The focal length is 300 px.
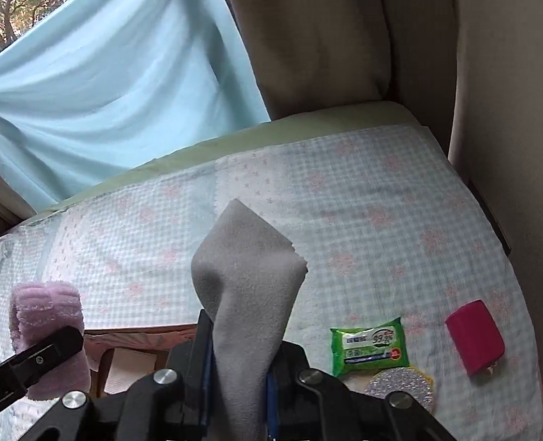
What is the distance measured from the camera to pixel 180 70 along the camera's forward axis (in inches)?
34.00

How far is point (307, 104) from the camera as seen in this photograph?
806 millimetres

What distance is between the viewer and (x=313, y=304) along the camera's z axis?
0.47m

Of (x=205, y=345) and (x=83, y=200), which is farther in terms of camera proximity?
(x=83, y=200)

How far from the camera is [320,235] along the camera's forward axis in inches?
21.43

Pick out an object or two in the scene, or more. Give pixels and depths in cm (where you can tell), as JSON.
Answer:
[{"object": "scrunchie", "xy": [45, 306], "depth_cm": 13.8}, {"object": "green wipes pack", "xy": [369, 345], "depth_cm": 38.2}, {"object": "blue curtain", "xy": [98, 93], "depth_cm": 85.5}, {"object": "grey cloth", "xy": [248, 301]}, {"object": "checked bedspread", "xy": [355, 204], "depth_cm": 56.4}, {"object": "magenta pouch", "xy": [476, 340], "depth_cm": 32.5}]

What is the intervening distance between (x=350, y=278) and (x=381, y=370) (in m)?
0.16

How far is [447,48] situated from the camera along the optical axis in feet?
1.88

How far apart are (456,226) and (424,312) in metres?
0.18

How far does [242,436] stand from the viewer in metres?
0.08

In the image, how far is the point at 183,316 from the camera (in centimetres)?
51.7

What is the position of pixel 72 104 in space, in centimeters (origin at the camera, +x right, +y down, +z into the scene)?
(-71.5, -45.4, 85.7)

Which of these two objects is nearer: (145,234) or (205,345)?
(205,345)

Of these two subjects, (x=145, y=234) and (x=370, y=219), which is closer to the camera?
(x=370, y=219)

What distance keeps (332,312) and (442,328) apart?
0.18m

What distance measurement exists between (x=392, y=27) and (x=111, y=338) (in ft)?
3.04

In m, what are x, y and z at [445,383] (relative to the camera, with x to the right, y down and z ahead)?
(0.265, 0.226, 0.332)

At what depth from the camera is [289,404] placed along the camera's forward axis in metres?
0.07
